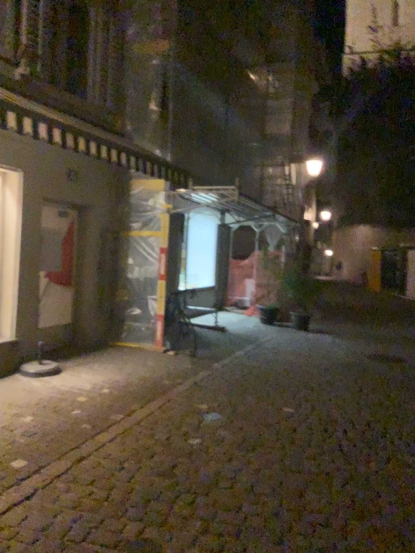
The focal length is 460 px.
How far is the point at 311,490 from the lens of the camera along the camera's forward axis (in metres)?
3.15

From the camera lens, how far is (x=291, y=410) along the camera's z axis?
472cm

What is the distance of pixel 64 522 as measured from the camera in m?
2.72

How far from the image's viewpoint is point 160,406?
15.4 ft

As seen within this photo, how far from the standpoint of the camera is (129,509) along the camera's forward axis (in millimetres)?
2865

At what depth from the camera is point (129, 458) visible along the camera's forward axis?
355 cm

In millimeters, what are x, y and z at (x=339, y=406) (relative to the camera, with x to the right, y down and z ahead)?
(1376, 1408, 4820)

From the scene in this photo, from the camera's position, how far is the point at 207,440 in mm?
3916

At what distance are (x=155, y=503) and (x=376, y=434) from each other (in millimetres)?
2187

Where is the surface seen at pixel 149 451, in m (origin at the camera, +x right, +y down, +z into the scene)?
(-0.45, 1.43, 3.66)

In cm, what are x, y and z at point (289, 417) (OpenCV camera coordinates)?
(81, 143, 455)

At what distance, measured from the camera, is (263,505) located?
2934 mm

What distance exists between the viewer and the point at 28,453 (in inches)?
138

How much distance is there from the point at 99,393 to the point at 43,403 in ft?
2.05
